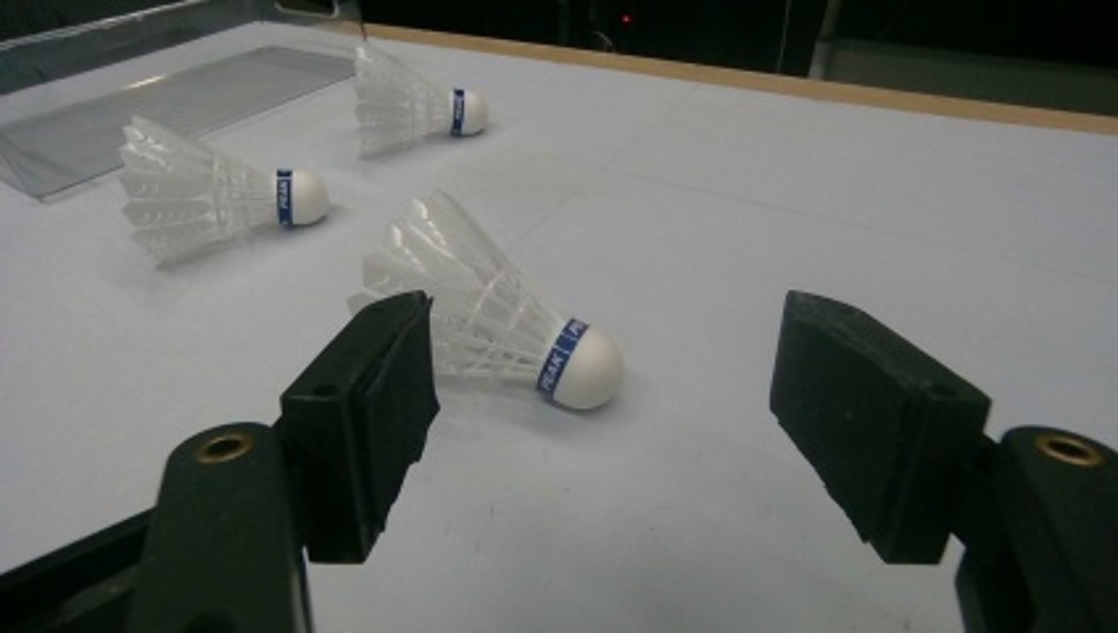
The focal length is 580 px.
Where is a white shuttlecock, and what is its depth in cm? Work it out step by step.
Position in the image: (502, 336)
Opposite edges: (388, 240), (575, 407)
Size in pixels = √((575 - 388)² + (407 - 240)²) = 251 px
Actual size ≈ 7.5 cm
Distance from the camera = focal length × actual size / size in pixels = 580 × 7.5 / 251 = 17.3 cm
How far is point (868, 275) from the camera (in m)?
0.229
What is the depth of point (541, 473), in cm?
16.5
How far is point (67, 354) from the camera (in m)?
0.215
